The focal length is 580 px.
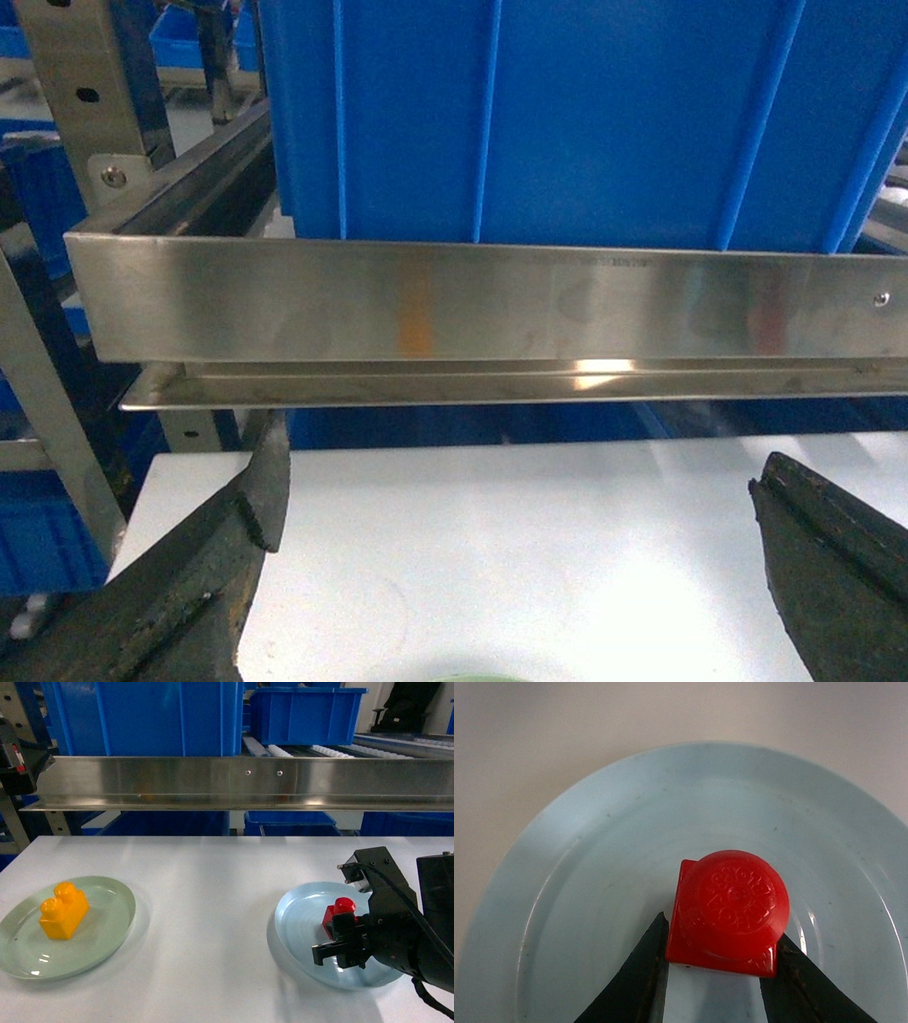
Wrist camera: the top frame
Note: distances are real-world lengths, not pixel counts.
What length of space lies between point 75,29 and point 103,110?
0.043 metres

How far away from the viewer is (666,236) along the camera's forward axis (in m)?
0.306

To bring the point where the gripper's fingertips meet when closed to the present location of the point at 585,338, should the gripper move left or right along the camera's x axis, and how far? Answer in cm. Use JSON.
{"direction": "right", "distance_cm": 6.0}

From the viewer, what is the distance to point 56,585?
0.789m

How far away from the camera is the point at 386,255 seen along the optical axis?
28.2cm

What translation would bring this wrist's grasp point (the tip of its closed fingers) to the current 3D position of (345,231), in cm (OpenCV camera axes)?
(-6.6, -8.3, 18.2)

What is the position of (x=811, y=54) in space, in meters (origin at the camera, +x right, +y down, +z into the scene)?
(0.165, -0.142, 0.267)

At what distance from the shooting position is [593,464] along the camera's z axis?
41.7cm

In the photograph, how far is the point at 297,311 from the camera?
295 mm

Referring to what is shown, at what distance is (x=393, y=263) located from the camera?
0.935 ft

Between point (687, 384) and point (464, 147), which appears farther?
point (687, 384)

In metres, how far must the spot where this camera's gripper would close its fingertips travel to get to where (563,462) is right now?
0.328

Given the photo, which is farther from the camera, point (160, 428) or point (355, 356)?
point (160, 428)

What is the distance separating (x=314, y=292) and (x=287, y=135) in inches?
2.94

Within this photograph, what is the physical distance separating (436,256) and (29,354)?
33.7 centimetres

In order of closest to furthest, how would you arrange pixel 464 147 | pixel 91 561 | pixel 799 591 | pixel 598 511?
pixel 799 591, pixel 464 147, pixel 598 511, pixel 91 561

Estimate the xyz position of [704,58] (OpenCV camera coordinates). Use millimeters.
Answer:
(113, -137, 263)

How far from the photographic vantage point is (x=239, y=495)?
0.082 meters

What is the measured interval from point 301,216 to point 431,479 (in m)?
0.200

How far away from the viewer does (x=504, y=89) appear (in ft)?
0.856

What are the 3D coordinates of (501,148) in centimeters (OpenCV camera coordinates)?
(1.9, -9.9, 27.4)

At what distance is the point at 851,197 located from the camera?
0.303 metres

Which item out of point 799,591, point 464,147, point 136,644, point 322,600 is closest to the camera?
point 136,644

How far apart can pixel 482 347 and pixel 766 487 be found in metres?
0.226

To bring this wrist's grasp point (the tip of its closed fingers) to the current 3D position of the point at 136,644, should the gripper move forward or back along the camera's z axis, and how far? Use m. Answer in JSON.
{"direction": "back", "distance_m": 0.039}
